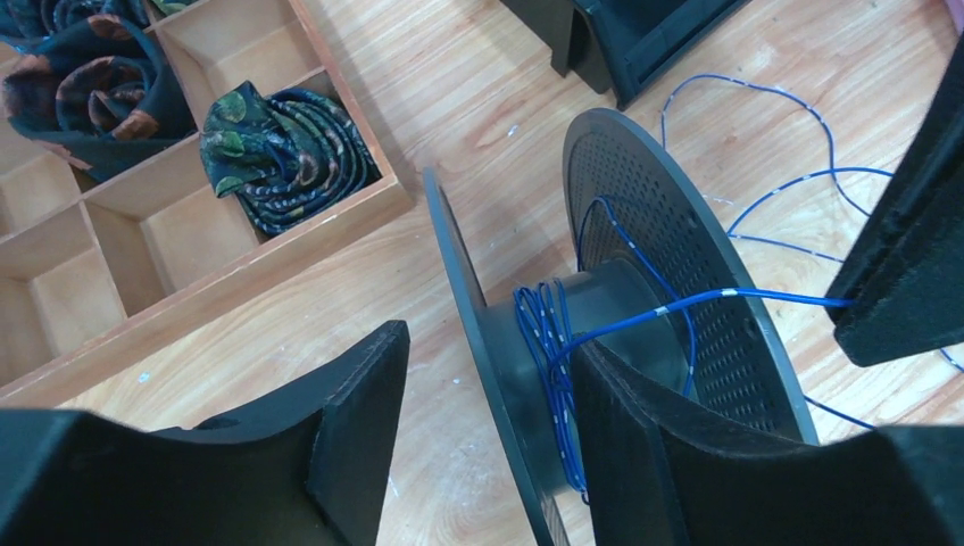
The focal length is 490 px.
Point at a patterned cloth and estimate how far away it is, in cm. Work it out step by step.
Location: (285, 158)
Edges: (212, 185), (345, 112)
Apparent size = √((345 - 212)² + (185 - 112)²) = 152 px
Physical size ≈ 8.4 cm
Depth = focal length · physical size / apparent size = 490 · 8.4 / 152 = 27.1 cm
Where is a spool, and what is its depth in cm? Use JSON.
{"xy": [617, 165], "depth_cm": 15.9}
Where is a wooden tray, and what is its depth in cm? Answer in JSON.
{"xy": [135, 256], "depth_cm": 31.1}
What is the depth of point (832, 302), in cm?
9.4
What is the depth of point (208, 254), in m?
0.33
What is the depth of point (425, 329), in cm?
31.2
